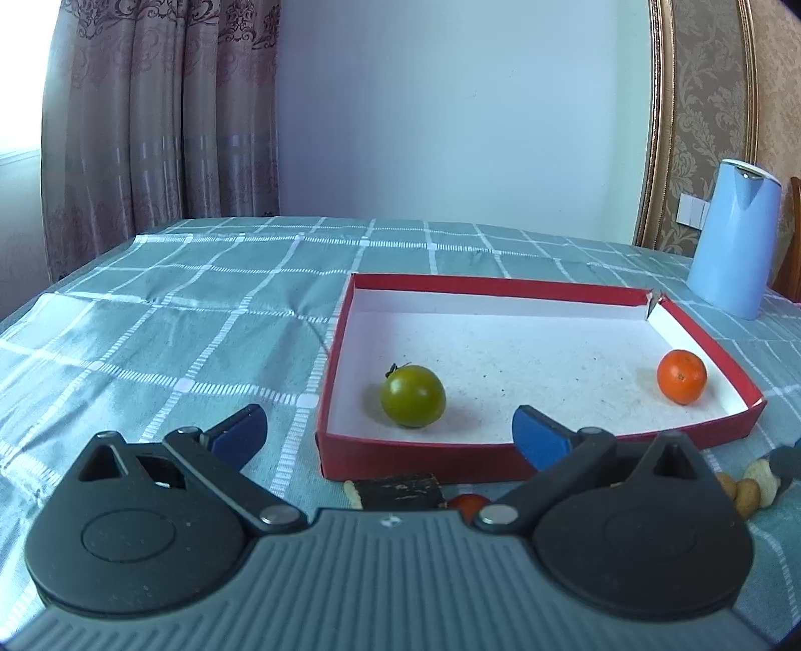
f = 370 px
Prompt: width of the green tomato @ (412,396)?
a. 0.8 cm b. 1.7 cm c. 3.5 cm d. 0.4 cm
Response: c

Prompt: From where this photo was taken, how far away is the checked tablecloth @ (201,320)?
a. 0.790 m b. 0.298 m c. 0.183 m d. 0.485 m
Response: b

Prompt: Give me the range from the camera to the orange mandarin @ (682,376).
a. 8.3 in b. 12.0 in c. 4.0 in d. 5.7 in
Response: a

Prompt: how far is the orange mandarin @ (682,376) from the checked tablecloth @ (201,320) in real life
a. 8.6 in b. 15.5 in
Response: b

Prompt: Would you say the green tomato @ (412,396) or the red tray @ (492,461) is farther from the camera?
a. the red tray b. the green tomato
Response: b

